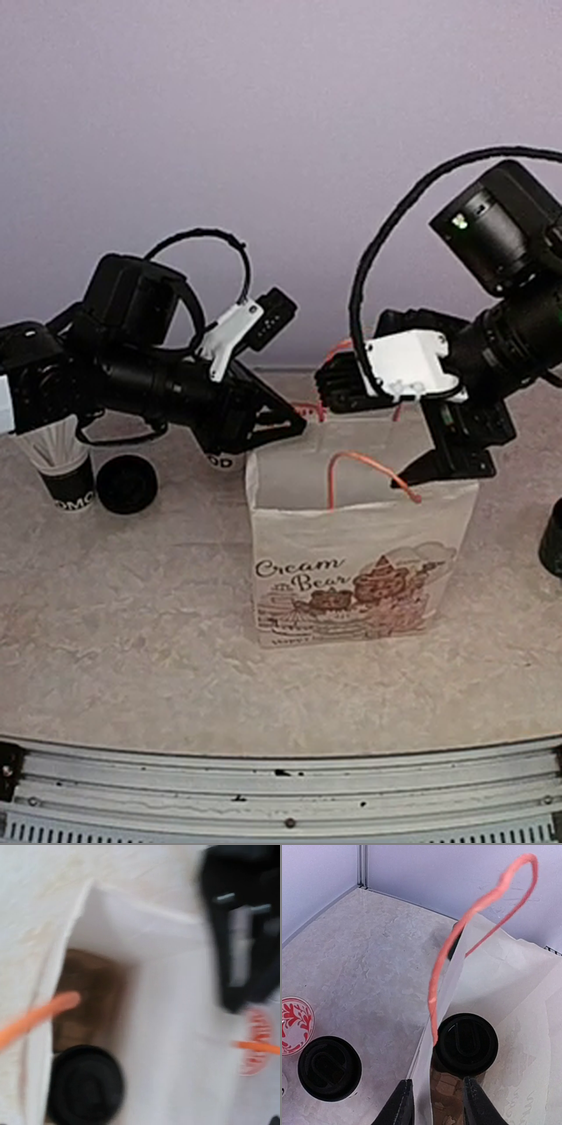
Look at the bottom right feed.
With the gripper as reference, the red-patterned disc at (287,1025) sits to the left.
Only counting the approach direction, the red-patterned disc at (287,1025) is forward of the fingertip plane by 0.201 m.
